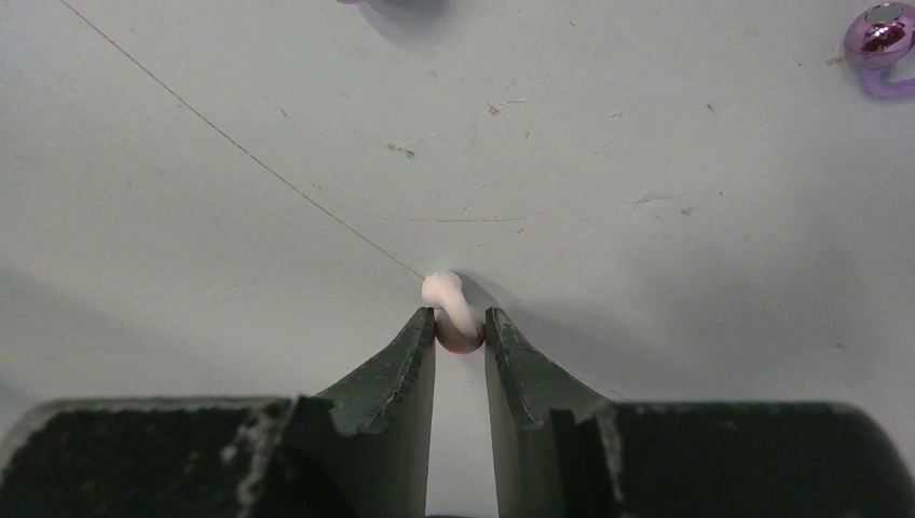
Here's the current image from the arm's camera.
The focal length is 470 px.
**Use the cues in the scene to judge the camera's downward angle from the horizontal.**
54 deg

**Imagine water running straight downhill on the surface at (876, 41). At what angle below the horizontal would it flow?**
40 deg

